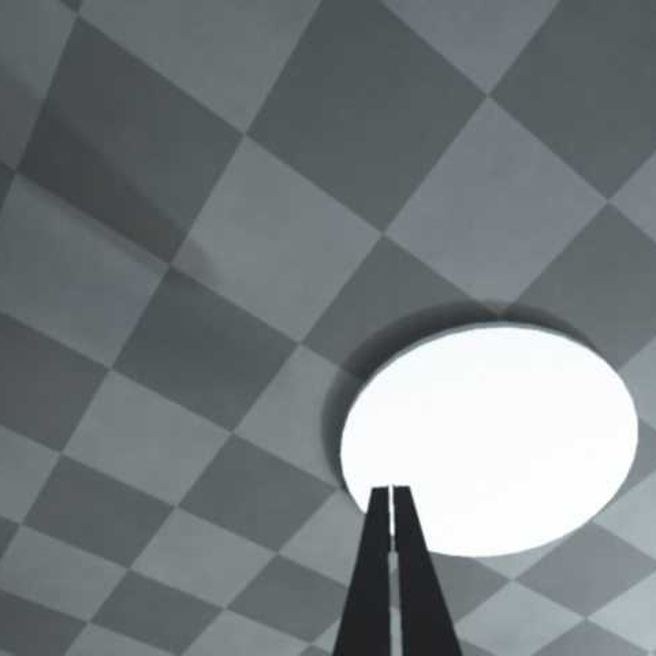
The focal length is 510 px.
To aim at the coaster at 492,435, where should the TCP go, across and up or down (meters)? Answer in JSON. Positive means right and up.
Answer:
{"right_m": 0.035, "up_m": 0.000}
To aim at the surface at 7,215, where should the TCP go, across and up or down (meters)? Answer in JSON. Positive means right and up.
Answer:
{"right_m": -0.105, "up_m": 0.074}
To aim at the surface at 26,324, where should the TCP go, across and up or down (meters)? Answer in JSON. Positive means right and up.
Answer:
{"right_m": -0.111, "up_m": 0.040}
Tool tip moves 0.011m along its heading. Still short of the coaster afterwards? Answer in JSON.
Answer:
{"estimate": true}
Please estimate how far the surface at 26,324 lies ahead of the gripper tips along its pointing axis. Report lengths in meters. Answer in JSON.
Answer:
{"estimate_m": 0.032}
